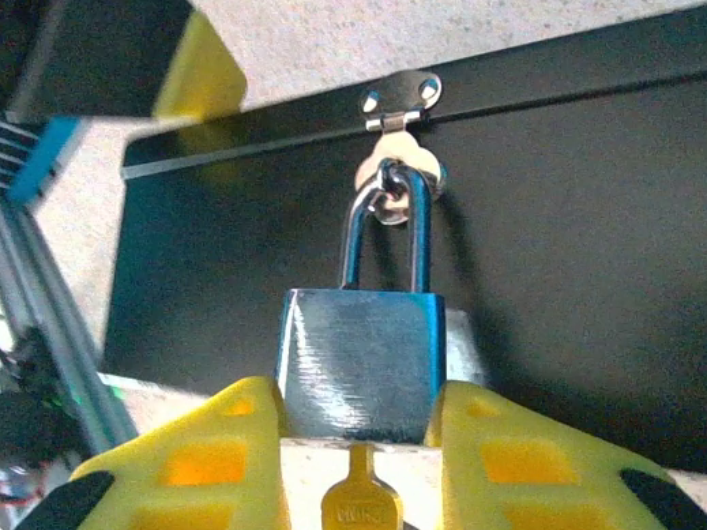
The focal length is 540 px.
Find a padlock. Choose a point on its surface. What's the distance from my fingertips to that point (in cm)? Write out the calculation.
Where the fingertips would meet: pixel (364, 413), depth ≈ 9.3 cm
Padlock: pixel (361, 353), depth ≈ 8.9 cm
Forward = object depth − fingertip depth = 8.9 − 9.3 = -0.4 cm
Right of the fingertips ≈ 0.0 cm
Down from the fingertips ≈ -1.2 cm
Distance = √(forward² + right² + down²) = √((-0.4)² + 0.0² + (-1.2)²) = 1.3 cm
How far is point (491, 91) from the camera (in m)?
0.12
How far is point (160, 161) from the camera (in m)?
0.19
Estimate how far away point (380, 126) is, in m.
0.13
